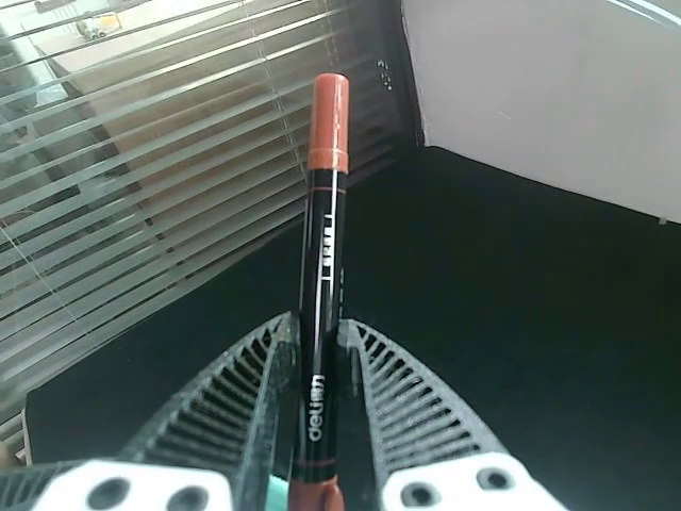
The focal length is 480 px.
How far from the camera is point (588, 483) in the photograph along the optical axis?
0.30 meters

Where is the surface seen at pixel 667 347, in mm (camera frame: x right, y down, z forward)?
(264, 79, 384)

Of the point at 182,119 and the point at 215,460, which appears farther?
the point at 182,119

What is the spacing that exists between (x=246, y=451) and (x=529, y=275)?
45.5 cm

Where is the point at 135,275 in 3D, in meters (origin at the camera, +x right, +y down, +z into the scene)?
(-0.245, 0.033, 0.597)

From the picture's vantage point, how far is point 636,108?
463mm

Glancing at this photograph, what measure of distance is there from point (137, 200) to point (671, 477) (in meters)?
0.55

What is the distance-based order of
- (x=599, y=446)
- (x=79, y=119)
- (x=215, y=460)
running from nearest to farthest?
(x=215, y=460) → (x=599, y=446) → (x=79, y=119)

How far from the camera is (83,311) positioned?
57.8cm

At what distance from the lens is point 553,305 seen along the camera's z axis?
45.1cm

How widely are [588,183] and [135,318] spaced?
0.57 metres

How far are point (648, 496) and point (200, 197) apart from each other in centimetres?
52.3

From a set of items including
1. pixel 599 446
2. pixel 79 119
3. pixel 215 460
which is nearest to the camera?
pixel 215 460

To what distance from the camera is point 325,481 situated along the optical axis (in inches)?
5.11

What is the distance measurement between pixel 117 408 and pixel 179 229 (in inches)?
8.71

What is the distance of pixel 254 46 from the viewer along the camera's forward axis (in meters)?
0.58

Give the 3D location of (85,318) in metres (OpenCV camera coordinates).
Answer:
(-0.302, 0.085, 0.589)

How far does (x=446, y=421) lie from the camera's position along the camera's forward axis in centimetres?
9.5

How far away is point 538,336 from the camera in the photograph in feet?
1.40

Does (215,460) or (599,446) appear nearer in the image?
(215,460)

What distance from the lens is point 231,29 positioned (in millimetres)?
558

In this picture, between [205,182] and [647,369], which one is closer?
[647,369]

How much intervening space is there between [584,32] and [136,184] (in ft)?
1.63
